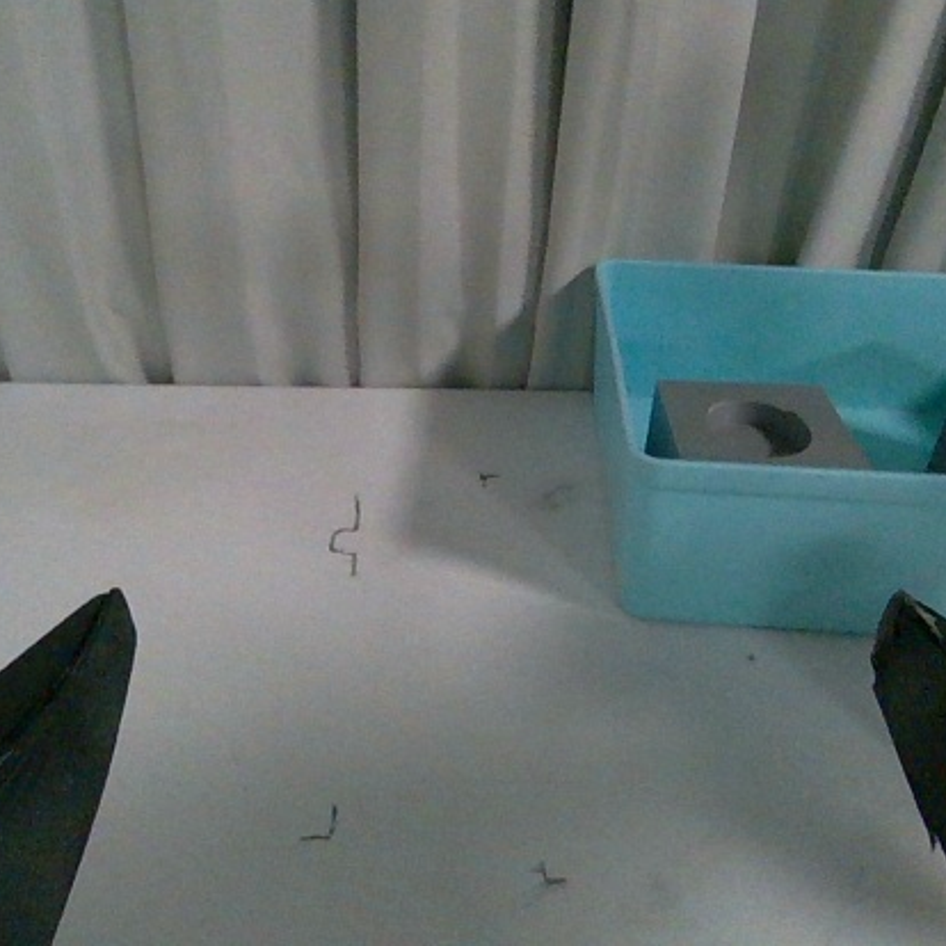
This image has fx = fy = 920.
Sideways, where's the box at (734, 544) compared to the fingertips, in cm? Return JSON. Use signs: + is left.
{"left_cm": -14.6}
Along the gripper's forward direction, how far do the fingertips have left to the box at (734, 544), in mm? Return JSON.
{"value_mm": 257}
